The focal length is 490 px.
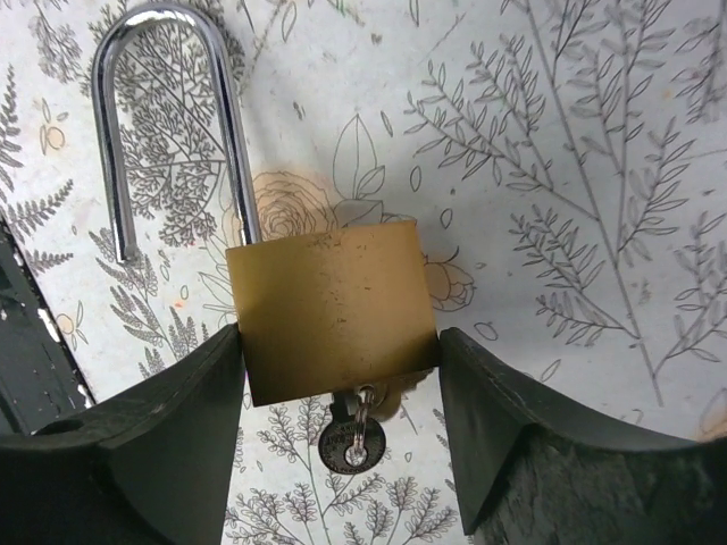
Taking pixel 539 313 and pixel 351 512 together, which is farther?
pixel 351 512

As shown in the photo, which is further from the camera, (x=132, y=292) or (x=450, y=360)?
(x=132, y=292)

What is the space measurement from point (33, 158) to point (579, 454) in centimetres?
19.9

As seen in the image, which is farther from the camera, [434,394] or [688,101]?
[434,394]

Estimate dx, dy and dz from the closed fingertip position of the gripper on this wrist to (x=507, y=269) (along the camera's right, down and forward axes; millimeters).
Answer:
(51, -21, 7)

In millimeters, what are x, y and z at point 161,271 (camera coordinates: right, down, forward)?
(-75, 0, 179)

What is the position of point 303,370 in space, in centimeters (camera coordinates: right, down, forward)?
(-1.7, 2.7, 13.5)

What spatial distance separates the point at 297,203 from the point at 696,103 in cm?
11.8

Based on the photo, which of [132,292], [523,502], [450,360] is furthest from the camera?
[132,292]

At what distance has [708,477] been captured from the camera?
4.4cm

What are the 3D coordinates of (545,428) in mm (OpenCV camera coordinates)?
(28, 24, 75)

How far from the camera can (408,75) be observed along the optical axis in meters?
0.15

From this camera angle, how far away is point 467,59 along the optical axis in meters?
0.14

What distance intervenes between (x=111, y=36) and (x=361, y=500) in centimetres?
18.6

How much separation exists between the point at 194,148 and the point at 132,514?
0.12 m

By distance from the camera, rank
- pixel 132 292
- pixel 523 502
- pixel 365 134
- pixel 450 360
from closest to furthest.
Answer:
pixel 523 502 → pixel 450 360 → pixel 365 134 → pixel 132 292

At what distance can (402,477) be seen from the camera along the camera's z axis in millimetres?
183

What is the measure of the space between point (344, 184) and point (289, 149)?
21mm

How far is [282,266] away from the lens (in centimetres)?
13.6

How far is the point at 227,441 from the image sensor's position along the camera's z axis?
0.12m

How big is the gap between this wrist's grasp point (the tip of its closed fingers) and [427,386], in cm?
4.1

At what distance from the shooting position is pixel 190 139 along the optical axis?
163mm

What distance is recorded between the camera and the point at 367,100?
15.0 centimetres

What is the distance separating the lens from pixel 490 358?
0.12 metres

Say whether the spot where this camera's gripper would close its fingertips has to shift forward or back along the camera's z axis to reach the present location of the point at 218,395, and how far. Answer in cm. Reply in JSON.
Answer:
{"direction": "back", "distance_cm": 3.6}

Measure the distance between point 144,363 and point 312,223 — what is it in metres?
0.09

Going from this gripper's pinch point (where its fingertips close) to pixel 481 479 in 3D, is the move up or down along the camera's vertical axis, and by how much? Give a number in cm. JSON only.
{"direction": "down", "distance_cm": 2.4}
